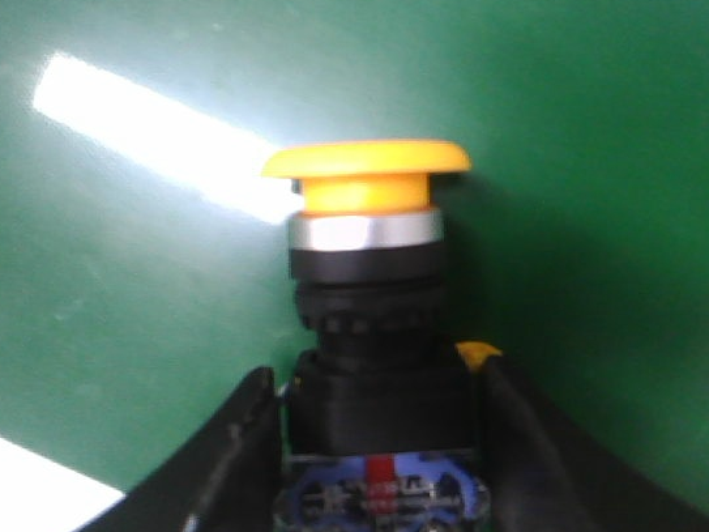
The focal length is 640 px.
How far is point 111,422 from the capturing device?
14.2cm

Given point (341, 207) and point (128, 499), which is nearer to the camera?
point (128, 499)

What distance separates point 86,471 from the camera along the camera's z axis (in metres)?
0.14

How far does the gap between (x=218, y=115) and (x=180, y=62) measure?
0.54 inches

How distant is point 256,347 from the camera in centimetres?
14.0

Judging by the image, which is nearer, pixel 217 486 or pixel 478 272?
pixel 217 486

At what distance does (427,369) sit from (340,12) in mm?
78

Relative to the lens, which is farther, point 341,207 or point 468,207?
point 468,207

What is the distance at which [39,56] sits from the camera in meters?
0.14

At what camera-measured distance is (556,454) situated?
0.08 m

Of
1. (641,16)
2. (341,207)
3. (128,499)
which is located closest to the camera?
(128,499)

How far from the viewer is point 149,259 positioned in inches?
5.48

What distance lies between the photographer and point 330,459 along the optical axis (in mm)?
105

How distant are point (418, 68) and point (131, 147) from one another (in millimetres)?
63

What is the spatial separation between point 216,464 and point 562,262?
8.6 cm

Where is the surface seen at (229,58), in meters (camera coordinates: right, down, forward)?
(-0.027, -0.044, 0.136)

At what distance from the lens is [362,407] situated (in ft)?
0.34

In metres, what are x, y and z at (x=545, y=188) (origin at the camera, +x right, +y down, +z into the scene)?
(0.041, -0.016, 0.136)

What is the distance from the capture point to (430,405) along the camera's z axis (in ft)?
0.34

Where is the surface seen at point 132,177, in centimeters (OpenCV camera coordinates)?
(-4.7, -1.9, 13.9)

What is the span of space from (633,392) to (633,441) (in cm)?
1.0

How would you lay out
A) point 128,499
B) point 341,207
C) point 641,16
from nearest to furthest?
point 128,499 → point 341,207 → point 641,16
